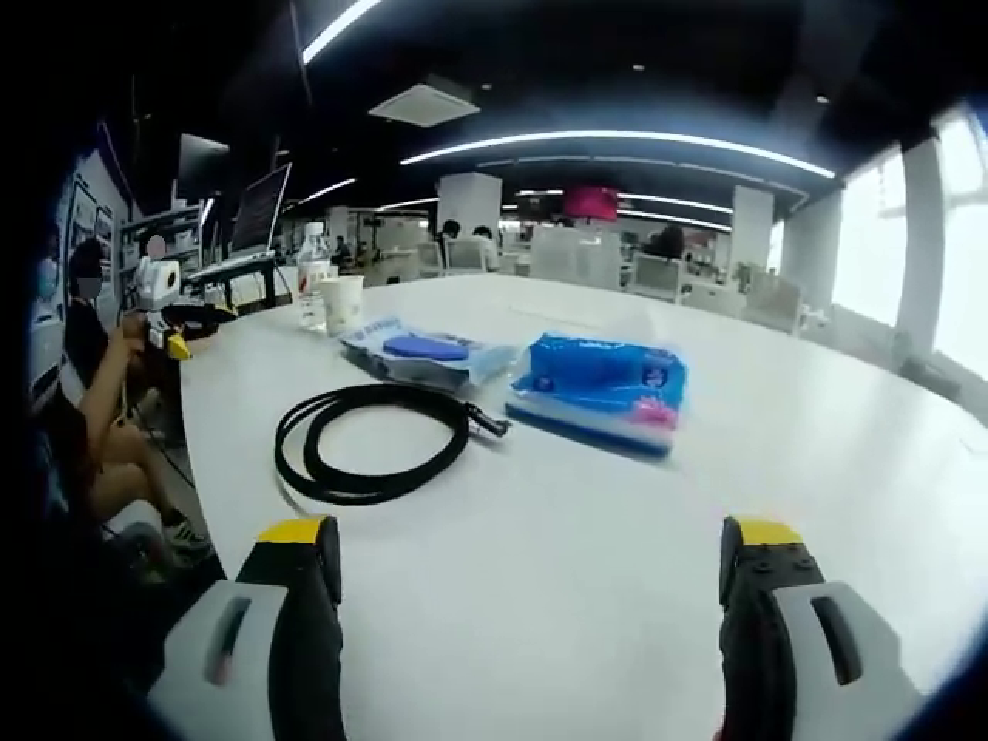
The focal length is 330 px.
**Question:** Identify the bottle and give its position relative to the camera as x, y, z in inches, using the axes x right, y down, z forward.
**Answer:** (-13.4, -6.0, 16.6)

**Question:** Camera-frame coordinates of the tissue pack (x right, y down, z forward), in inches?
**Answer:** (2.3, 0.3, 9.9)

